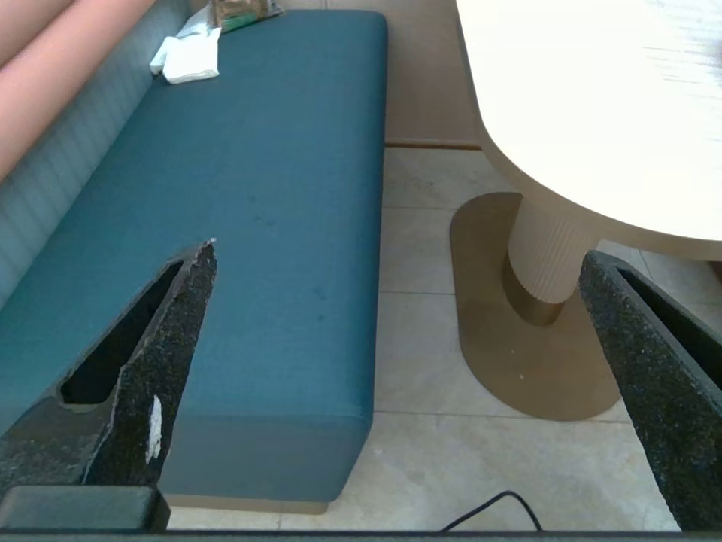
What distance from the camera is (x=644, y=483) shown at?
86.0cm

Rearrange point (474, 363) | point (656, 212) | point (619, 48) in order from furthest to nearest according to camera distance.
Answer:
point (474, 363) → point (619, 48) → point (656, 212)

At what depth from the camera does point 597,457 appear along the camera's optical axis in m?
0.892

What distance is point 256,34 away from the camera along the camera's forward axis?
3.992 ft

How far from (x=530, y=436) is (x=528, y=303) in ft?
0.908

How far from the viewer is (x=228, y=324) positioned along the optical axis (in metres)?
0.625

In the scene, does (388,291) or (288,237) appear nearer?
(288,237)

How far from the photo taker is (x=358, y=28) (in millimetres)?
1218

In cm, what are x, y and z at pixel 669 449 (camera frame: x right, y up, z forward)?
(6.2, -3.6, 9.7)

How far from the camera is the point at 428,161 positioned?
4.835 feet

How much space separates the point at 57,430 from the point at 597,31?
2.140 feet

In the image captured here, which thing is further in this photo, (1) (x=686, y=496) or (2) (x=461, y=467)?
(2) (x=461, y=467)

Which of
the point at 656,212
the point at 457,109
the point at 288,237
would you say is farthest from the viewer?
the point at 457,109

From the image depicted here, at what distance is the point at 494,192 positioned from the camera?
1.375 metres

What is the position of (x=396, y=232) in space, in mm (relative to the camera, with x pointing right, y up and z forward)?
(93, 99, 1279)

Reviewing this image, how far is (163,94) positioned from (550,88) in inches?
33.69

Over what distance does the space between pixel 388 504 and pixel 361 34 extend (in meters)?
1.048

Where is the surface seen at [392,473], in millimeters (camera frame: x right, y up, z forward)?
(56, -367, 879)

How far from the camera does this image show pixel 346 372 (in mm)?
578

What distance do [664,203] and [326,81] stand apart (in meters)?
0.826

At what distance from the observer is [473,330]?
1067 millimetres

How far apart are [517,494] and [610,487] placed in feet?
0.545
